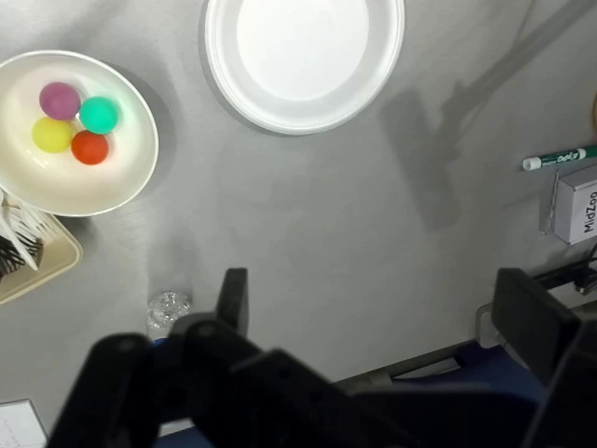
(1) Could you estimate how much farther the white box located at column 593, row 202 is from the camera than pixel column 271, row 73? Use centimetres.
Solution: 17.1
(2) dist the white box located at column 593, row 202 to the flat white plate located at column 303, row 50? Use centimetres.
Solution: 50.0
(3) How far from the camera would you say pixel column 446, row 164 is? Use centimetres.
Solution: 65.8
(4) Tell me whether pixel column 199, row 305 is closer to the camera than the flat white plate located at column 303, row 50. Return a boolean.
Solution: false
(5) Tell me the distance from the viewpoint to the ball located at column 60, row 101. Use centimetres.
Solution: 46.0
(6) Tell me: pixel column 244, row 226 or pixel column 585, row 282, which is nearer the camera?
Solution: pixel column 244, row 226
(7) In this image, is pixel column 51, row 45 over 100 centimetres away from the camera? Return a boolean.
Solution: false
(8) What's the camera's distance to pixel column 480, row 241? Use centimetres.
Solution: 74.9
